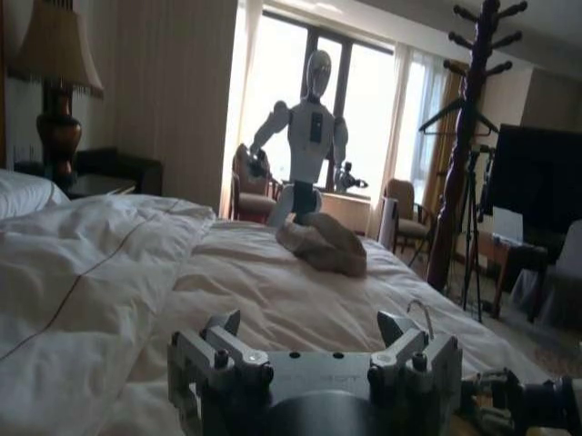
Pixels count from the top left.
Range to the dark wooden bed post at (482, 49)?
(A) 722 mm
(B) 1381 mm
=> (B) 1381 mm
